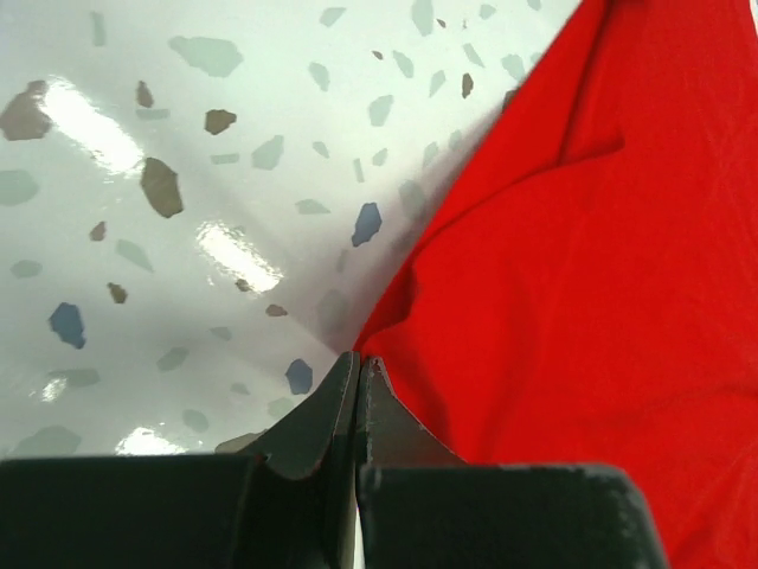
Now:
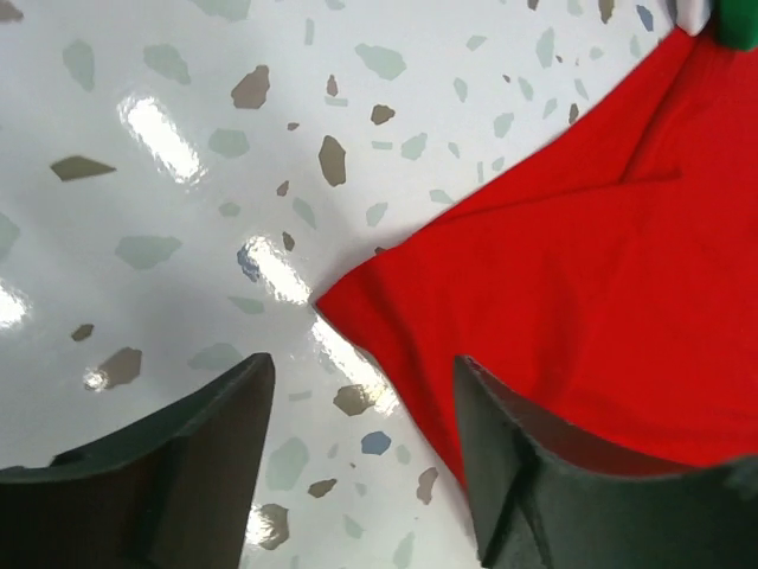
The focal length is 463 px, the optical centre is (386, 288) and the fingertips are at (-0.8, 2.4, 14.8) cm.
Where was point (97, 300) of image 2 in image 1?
out of view
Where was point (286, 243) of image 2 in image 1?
[114, 296]
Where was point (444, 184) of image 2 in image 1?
[315, 192]
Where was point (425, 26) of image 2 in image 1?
[261, 3]
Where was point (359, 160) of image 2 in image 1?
[197, 181]
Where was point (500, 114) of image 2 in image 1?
[375, 98]
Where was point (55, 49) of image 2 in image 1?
out of view
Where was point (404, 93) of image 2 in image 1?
[245, 90]
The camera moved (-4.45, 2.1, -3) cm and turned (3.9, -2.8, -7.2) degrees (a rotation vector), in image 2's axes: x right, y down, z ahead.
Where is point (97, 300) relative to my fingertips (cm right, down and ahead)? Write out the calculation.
In image 1: out of view, so can't triangulate
Depth ≈ 16.2 cm
Right of the camera = (x - centre x) × depth / focal length = (97 - 386) × 16.2 / 463 = -10.1 cm
Down from the camera = (y - centre y) × depth / focal length = (300 - 288) × 16.2 / 463 = 0.4 cm
Offset = (right, down, depth) - fingertips = (-10.1, 0.4, 16.2) - (-0.8, 2.4, 14.8) = (-9.3, -2.0, 1.4) cm
Between the fingers? no
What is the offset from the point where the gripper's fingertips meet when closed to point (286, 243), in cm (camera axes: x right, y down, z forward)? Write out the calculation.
In image 1: (114, 296)
Lens distortion: small
Corrected for the turn = (114, 296) rotated by (-3.9, 2.8, 7.2) degrees = (142, 295)
Disparity in x = 142 - 286 = -144 px
Pixels from centre = 142 - 386 = -244 px
Depth = (focal length × move right - pixels from centre × move ahead) / disparity = (463 × (-4.45) - (-244) × (-3)) / (-144) = (-2060.35 - 732) / (-144) = -2792.35 / (-144) = 19.4 cm
Right of the camera = (x - centre x) × depth / focal length = (286 - 386) × 19.4 / 463 = -4.2 cm
Down from the camera = (y - centre y) × depth / focal length = (243 - 288) × 19.4 / 463 = -1.9 cm
Offset = (right, down, depth) - fingertips = (-4.2, -1.9, 19.4) - (-0.8, 2.4, 14.8) = (-3.4, -4.3, 4.6) cm
Between the fingers? no
